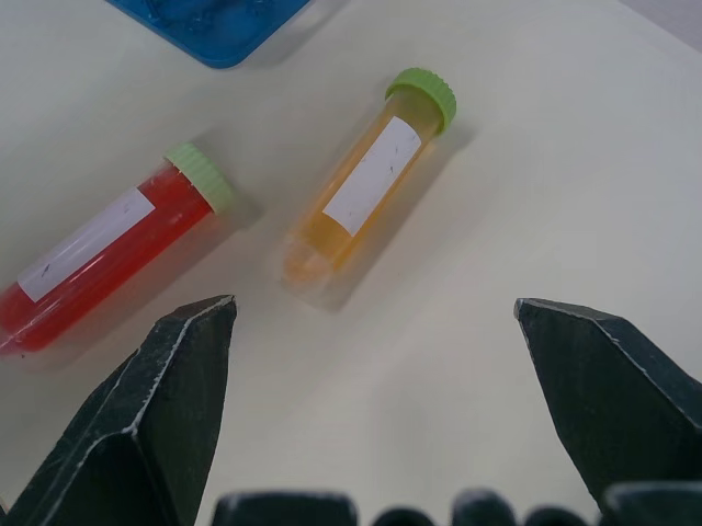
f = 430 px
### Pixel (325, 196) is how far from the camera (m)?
0.194 metres

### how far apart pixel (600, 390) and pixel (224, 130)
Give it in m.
0.206 metres

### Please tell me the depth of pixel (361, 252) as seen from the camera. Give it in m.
0.206 metres

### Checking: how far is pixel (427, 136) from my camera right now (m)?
0.210 metres

